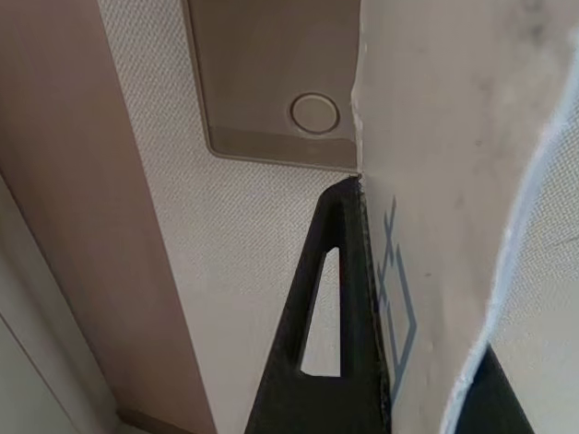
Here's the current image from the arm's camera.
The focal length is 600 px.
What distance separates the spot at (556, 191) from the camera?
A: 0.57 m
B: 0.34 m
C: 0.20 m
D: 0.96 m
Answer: C
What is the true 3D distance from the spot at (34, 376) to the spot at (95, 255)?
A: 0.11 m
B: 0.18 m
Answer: B
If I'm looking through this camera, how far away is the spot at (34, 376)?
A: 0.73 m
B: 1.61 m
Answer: A
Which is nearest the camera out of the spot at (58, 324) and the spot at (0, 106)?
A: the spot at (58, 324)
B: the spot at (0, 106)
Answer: B
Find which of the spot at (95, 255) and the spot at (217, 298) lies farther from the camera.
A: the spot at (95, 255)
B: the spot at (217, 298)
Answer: A
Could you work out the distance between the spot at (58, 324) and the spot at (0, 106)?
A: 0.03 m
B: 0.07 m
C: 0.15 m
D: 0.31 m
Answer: D
